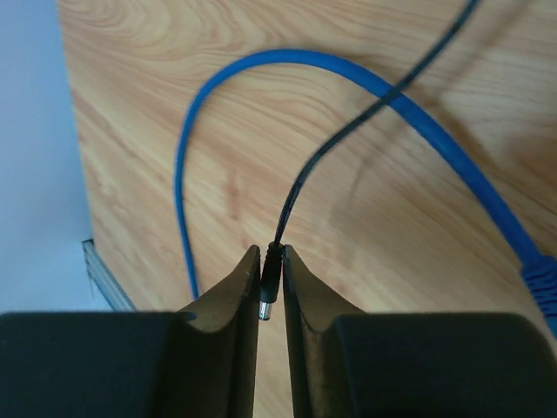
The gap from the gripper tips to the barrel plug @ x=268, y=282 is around 16 mm.
